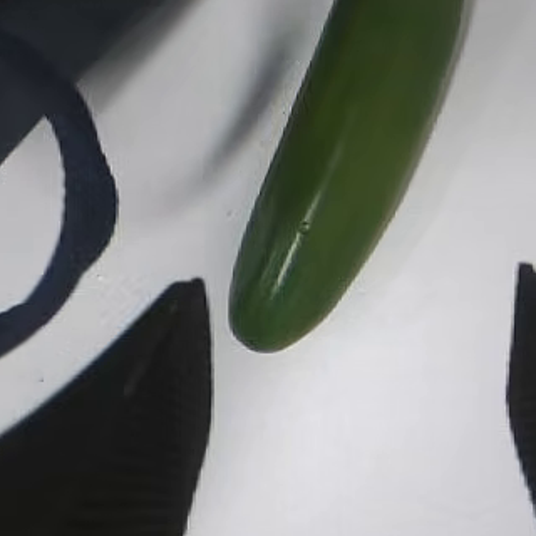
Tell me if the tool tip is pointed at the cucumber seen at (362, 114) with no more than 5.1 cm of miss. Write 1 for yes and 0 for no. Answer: 1
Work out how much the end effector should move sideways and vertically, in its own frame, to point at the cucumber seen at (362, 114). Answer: right: 0.3 cm, down: 2.4 cm
